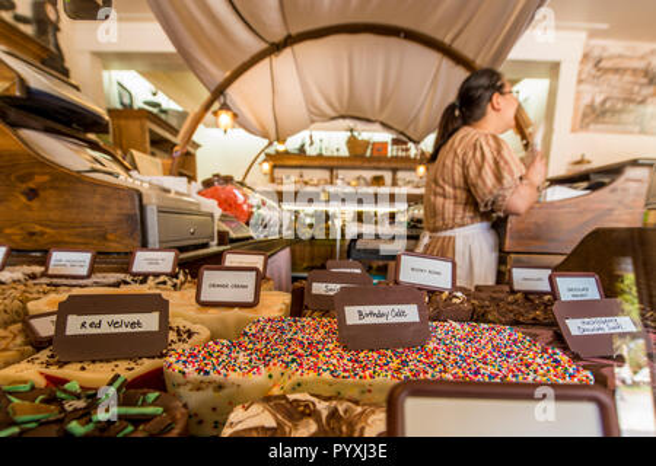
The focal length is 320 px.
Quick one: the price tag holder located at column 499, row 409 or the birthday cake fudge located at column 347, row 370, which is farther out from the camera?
birthday cake fudge
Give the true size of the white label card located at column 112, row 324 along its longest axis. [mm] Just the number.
71
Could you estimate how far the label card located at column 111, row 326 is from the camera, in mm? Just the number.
246
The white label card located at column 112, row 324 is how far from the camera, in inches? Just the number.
9.7
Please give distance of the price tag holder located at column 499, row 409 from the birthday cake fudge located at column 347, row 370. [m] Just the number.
0.109
